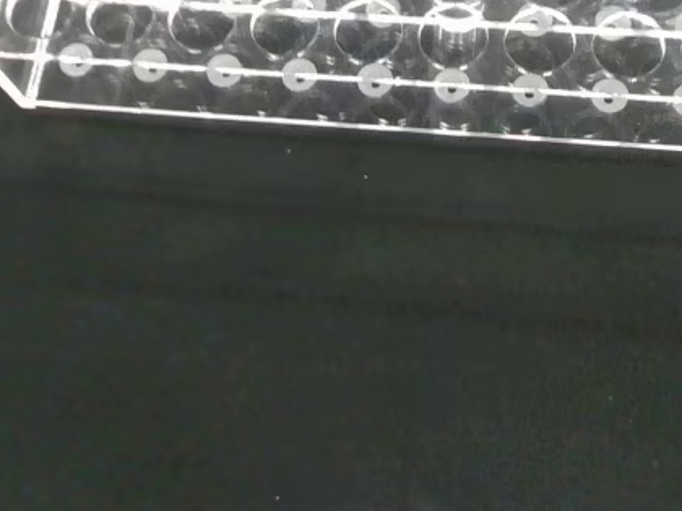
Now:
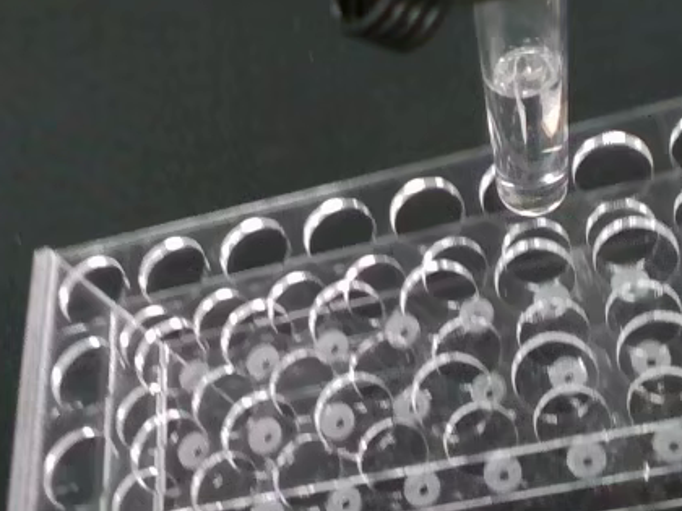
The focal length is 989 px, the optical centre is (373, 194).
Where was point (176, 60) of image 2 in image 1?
out of view
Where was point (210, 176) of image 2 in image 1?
out of view
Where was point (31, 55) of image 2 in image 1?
out of view
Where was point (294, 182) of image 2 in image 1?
out of view
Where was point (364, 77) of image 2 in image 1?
out of view
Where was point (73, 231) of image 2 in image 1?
out of view
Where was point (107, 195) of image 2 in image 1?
out of view
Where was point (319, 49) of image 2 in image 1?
out of view
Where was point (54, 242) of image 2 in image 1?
out of view
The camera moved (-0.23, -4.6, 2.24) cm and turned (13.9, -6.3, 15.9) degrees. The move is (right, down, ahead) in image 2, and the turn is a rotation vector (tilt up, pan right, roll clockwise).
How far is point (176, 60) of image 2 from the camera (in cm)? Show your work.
Same point in image 1: out of view, so can't triangulate
Estimated depth ~ 41.4 cm
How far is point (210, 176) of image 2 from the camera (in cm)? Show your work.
Same point in image 1: out of view, so can't triangulate
Estimated depth ~ 37.8 cm
